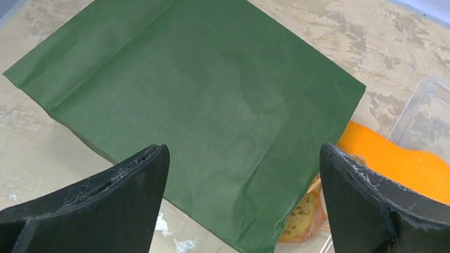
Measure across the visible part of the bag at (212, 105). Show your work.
Real span ≈ 26.3 cm
Opposite edges: (80, 12), (315, 177)
Span in pixels = √((315 − 80)² + (177 − 12)²) = 287 px
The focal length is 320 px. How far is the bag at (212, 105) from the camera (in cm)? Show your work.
Distance = focal length × real span ÷ span in pixels = 320 × 26.3 ÷ 287 = 29.3 cm
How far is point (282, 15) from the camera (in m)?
0.47
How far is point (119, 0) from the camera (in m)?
0.31
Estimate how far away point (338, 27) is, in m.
0.48
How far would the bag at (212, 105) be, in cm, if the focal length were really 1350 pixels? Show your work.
Distance = focal length × real span ÷ span in pixels = 1350 × 26.3 ÷ 287 = 123.7 cm
